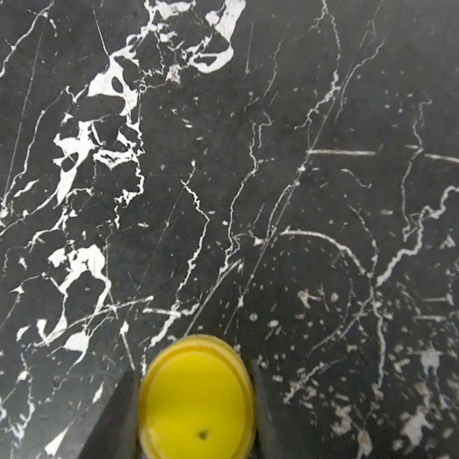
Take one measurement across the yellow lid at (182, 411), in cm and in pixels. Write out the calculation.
Real size ≈ 2.8 cm
Endpoints: (139, 411), (253, 411)
Size in pixels = 253 − 139 = 114 px
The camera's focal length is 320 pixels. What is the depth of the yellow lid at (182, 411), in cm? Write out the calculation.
Depth = focal length × real size / size in pixels = 320 × 2.8 / 114 = 7.9 cm
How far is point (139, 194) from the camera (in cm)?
13.9
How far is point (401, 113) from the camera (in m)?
0.140
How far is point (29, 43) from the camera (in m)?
0.165
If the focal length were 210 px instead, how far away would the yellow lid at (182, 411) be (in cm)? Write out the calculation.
Depth = focal length × real size / size in pixels = 210 × 2.8 / 114 = 5.2 cm
